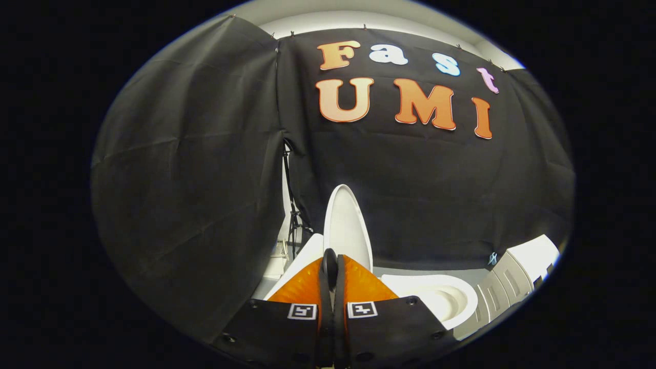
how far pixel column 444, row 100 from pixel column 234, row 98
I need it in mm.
1172 millimetres

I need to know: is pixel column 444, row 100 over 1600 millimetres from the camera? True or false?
false

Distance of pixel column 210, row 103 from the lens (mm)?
444 millimetres

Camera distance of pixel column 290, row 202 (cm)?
136.8 centimetres

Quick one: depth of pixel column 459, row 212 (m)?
0.930 metres

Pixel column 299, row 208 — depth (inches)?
54.2 inches

